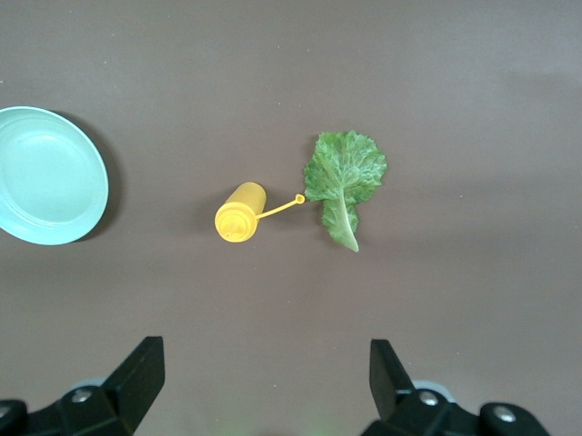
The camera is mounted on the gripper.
- the lettuce lateral offset from the gripper axis: 3.5 inches right
- left or right from the gripper to the yellow bottle: left
- depth of the lettuce: 19.6 inches
- the yellow bottle along-axis offset from the jaw tips: 8.8 inches
- the lettuce up/down from approach axis (gripper frame): 3.7 inches up
